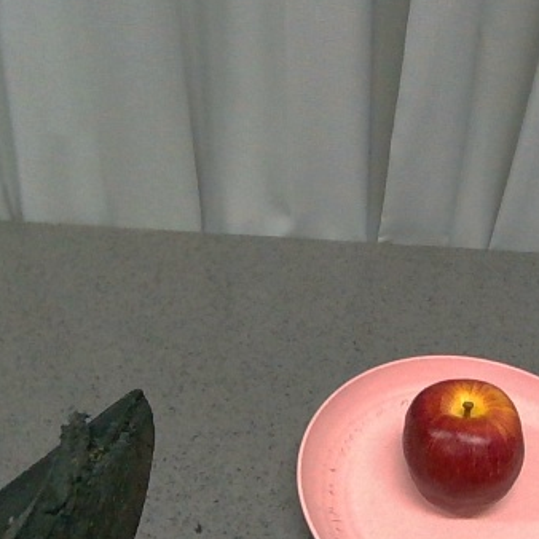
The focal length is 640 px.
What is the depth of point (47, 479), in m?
0.076
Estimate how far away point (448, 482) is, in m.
0.382
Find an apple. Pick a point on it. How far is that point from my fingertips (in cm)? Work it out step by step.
Where the fingertips would meet: at (417, 411), depth ≈ 10.2 cm
Apple: at (461, 421), depth ≈ 38.6 cm
Ahead = object depth - fingertip depth = 38.6 - 10.2 = 28.4 cm
Right of the fingertips ≈ 5.6 cm
Down from the fingertips ≈ 5.8 cm
Total distance = sqrt(ahead^2 + right^2 + down^2) = sqrt(28.4^2 + 5.6^2 + 5.8^2) = 29.5 cm
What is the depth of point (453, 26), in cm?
58.5
